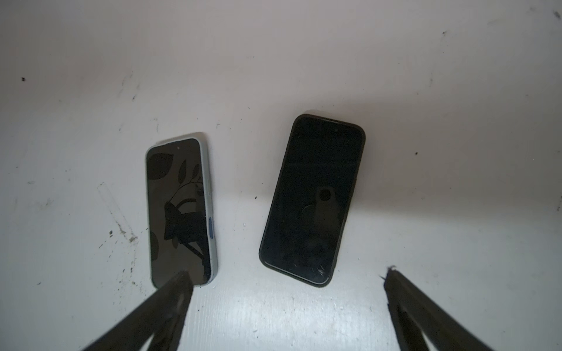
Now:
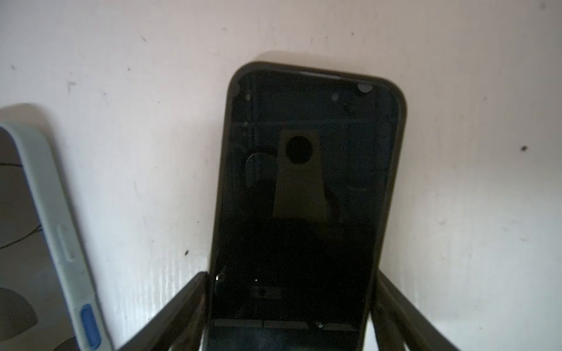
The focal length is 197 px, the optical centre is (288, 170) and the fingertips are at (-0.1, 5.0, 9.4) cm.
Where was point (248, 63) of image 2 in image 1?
[301, 114]
